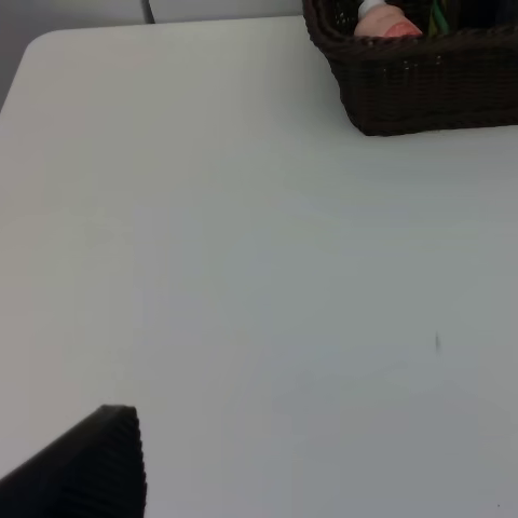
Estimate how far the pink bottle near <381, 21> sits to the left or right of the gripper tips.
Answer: Just about 1.0 in to the right.
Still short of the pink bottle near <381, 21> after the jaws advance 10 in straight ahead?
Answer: Yes
